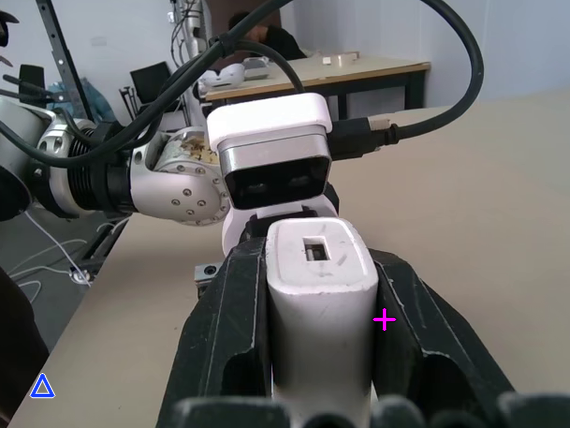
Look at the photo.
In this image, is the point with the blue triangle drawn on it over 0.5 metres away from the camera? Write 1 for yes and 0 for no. 0
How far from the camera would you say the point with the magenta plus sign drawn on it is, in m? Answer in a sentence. The distance from the camera to the point with the magenta plus sign drawn on it comes out to 0.070 metres.
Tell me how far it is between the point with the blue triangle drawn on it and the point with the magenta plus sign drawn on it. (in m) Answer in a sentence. The distance separating the point with the blue triangle drawn on it and the point with the magenta plus sign drawn on it is roughly 0.219 metres.
